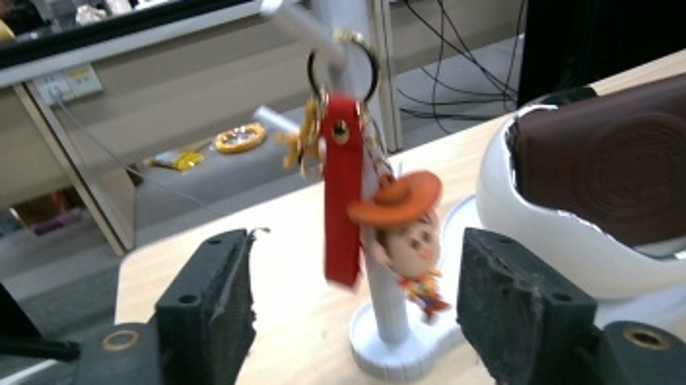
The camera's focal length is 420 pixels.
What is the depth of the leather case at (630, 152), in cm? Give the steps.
Actual size ≈ 8.3 cm
Opposite edges: (616, 94), (653, 241)
Size in the image = √((653 - 616)² + (241 - 94)²) = 152 px
Distance from the camera = focal length × actual size / size in the image = 420 × 8.3 / 152 = 22.9 cm
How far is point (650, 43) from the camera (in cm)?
116.1
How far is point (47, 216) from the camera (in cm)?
190.4
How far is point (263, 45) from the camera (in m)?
1.483
